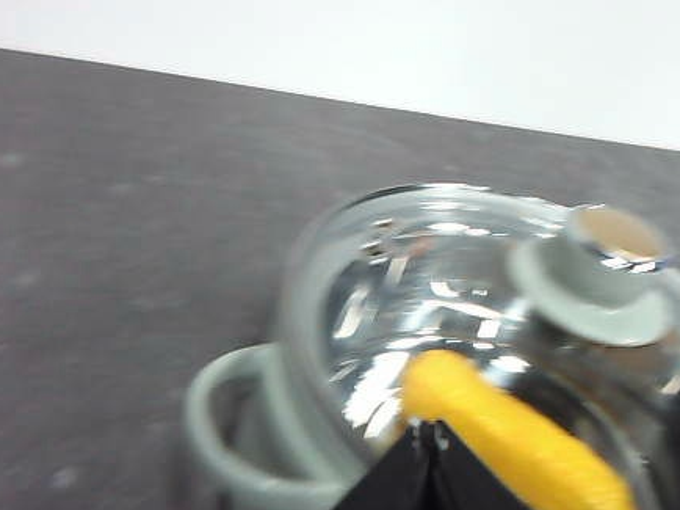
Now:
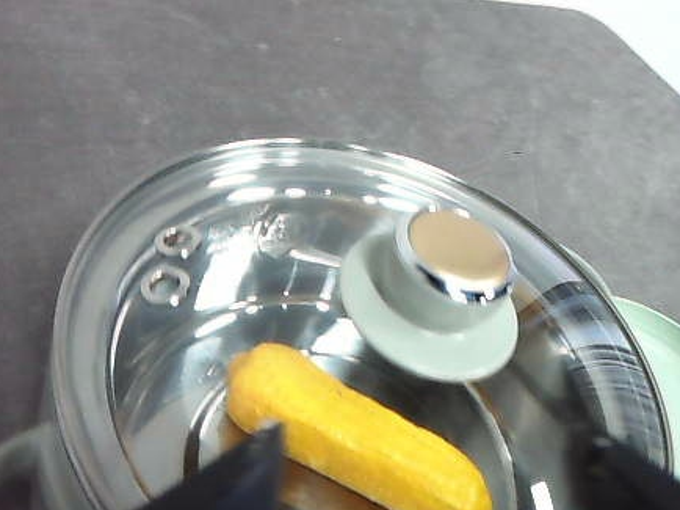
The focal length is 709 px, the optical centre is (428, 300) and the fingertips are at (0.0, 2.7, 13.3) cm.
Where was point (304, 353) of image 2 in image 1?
[471, 364]
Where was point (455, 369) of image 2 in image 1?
[610, 336]
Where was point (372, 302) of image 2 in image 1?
[544, 280]
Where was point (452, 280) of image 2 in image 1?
[612, 250]
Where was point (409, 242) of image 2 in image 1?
[579, 224]
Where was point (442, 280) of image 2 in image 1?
[606, 253]
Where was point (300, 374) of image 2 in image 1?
[466, 375]
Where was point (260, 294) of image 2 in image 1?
[441, 327]
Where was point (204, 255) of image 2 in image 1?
[399, 278]
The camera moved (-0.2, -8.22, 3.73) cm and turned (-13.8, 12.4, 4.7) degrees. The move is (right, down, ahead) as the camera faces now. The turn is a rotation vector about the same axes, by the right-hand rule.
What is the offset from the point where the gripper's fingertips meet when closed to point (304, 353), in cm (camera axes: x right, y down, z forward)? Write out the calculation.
Match in image 1: (471, 364)
Lens distortion: small
Without the rotation = (471, 364) rotated by (13.8, -12.4, -4.7) degrees = (314, 194)
Disparity in y = 194 − 353 = -159 px
Pixels from centre = 194 − 300 = -106 px
Depth = (focal length × move down − pixels from centre × move ahead) ÷ disparity = (709 × (-8.22) − (-106) × 3.73) ÷ (-159) = (-5827.98 − (-395.38)) ÷ (-159) = -5432.6 ÷ (-159) = 34.2 cm
Right of the camera = (x − centre x) × depth ÷ focal length = (304 − 428) × 34.2 ÷ 709 = -6.0 cm
Down from the camera = (y − centre y) × depth ÷ focal length = (353 − 300) × 34.2 ÷ 709 = 2.6 cm
Offset = (right, down, depth) − fingertips = (-6.0, 2.6, 34.2) − (0.0, 2.7, 13.3) = (-6.0, -0.1, 20.9) cm
If I closed now, would that point be between the fingertips? no
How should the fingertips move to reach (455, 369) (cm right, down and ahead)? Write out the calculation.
Match in image 1: (610, 336)
Lens distortion: small
Without the rotation = (610, 336) rotated by (13.8, -12.4, -4.7) degrees = (449, 156)
Disparity in y = 156 − 369 = -213 px
Pixels from centre = 156 − 300 = -144 px
Depth = (focal length × move down − pixels from centre × move ahead) ÷ disparity = (709 × (-8.22) − (-144) × 3.73) ÷ (-213) = (-5827.98 − (-537.12)) ÷ (-213) = -5290.86 ÷ (-213) = 24.8 cm
Right of the camera = (x − centre x) × depth ÷ focal length = (455 − 428) × 24.8 ÷ 709 = 0.9 cm
Down from the camera = (y − centre y) × depth ÷ focal length = (369 − 300) × 24.8 ÷ 709 = 2.4 cm
Offset = (right, down, depth) − fingertips = (0.9, 2.4, 24.8) − (0.0, 2.7, 13.3) = (0.9, -0.3, 11.5) cm
If I closed now, would that point be between the fingertips? no
